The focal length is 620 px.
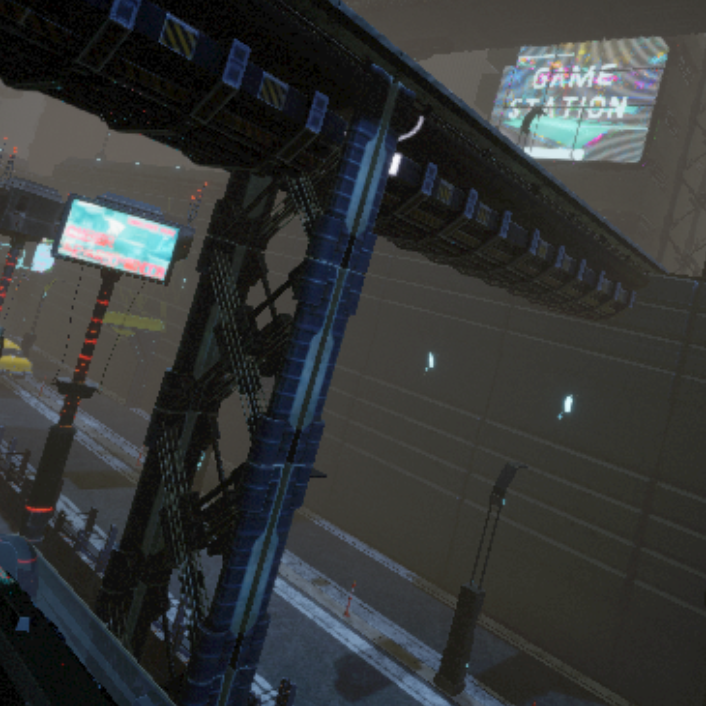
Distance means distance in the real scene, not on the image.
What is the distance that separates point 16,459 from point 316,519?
1113 centimetres

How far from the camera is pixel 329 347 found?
9.49 meters

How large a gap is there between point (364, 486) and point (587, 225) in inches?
559

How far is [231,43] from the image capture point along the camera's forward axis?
7032 mm

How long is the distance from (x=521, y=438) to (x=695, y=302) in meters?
7.02

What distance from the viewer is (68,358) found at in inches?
1707

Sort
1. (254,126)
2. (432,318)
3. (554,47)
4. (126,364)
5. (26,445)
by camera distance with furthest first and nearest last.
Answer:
(126,364)
(554,47)
(26,445)
(432,318)
(254,126)

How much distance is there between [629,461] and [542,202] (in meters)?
9.67

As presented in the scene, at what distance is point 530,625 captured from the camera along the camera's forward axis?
1998 cm

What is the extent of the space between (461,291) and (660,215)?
50.9 ft

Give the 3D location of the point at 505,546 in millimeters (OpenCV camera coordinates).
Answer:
(5086, 6177, 20655)

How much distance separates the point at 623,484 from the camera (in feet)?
59.7

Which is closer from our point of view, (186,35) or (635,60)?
(186,35)

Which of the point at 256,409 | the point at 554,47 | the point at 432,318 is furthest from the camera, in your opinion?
the point at 554,47

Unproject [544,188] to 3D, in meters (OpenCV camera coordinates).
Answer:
(4.21, -3.62, 12.82)

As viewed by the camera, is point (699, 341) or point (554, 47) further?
point (554, 47)

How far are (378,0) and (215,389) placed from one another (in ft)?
84.1

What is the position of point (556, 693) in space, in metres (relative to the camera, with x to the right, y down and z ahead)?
(5.53, 8.96, 17.26)

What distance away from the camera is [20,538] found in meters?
16.1

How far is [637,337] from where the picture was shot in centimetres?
1827

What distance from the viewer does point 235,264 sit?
36.7ft

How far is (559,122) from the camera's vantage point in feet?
105

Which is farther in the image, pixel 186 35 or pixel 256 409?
pixel 256 409
